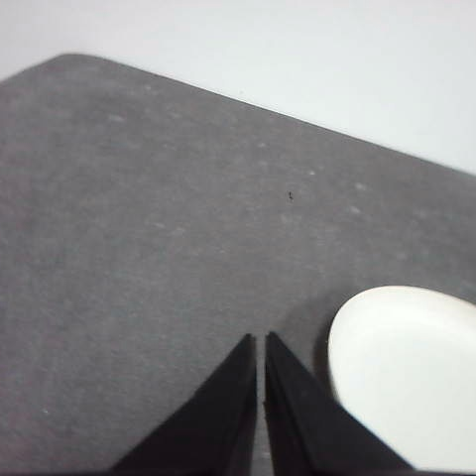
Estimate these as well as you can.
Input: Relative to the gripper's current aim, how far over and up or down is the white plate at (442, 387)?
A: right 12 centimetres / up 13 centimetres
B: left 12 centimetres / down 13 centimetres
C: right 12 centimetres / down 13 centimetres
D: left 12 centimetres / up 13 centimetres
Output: C
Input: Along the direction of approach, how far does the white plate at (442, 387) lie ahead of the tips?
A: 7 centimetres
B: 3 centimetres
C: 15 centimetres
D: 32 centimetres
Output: C
